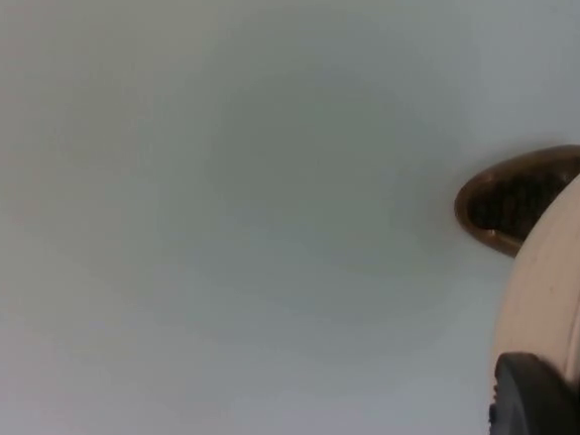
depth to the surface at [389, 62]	38.0 centimeters.
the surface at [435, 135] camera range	37.6 centimeters.
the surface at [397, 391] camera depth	35.0 centimeters.
